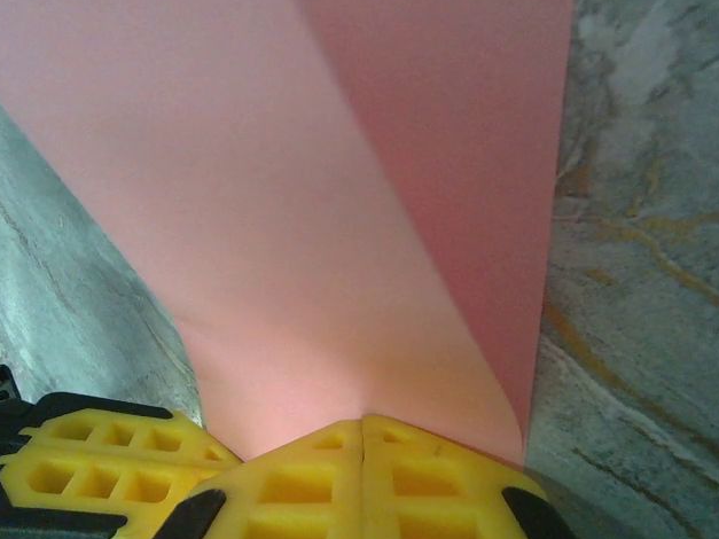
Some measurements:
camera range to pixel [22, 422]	12.7 cm.
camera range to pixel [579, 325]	6.0 cm.
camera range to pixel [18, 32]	14.4 cm.
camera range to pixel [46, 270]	21.8 cm.
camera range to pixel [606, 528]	6.6 cm.
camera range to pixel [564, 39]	5.2 cm.
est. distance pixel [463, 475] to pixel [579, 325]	2.9 cm.
